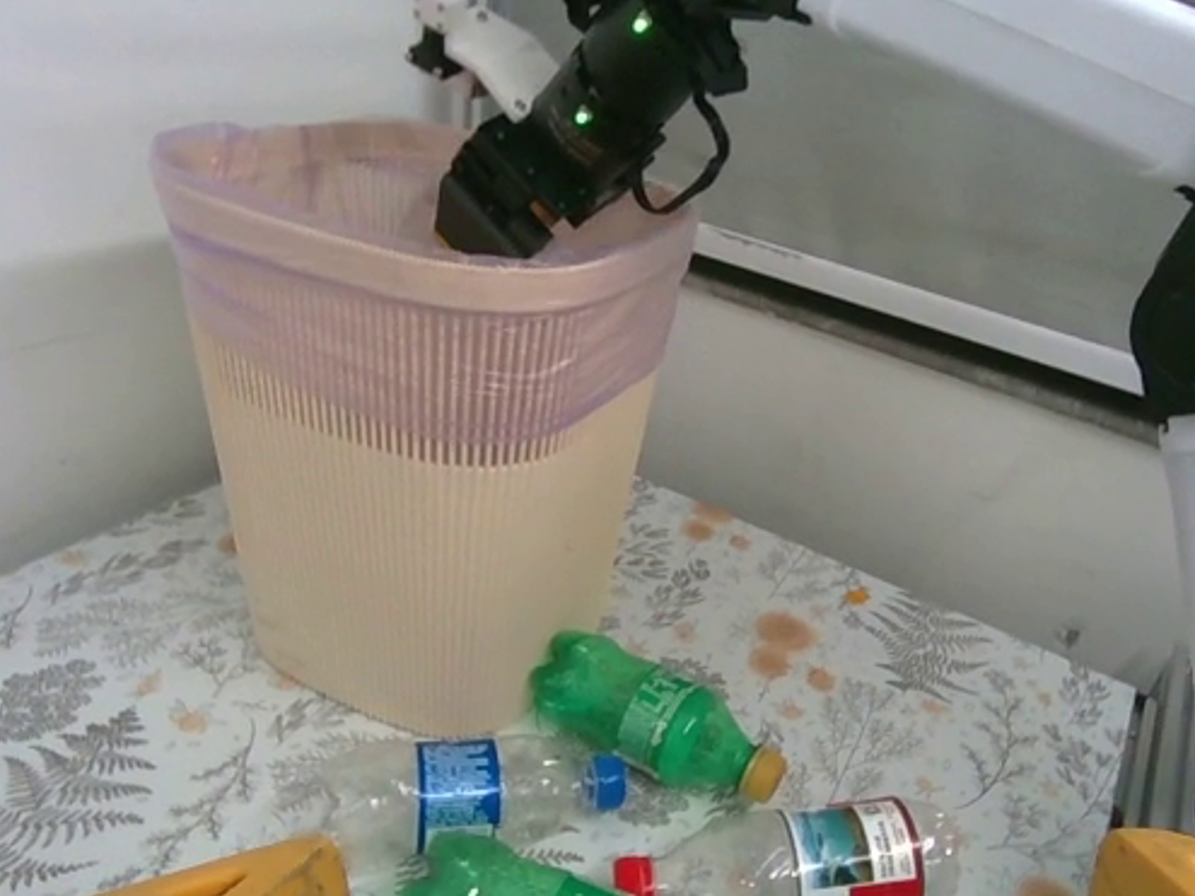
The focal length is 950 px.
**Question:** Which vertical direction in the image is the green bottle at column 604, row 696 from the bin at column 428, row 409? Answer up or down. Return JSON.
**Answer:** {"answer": "down"}

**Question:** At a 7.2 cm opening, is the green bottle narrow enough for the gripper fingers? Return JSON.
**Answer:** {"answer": true}

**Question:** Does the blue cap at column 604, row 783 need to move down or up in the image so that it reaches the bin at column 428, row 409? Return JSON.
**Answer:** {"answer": "up"}

